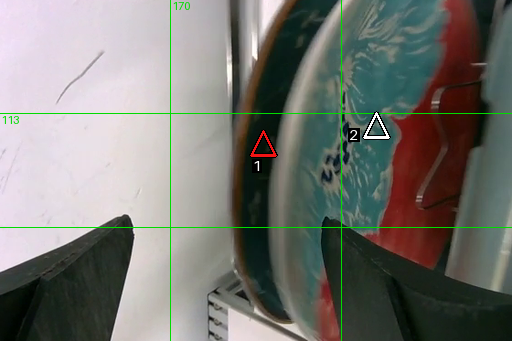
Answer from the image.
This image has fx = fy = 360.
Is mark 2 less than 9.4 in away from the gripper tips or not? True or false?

True.

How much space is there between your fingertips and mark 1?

About 1.4 in.

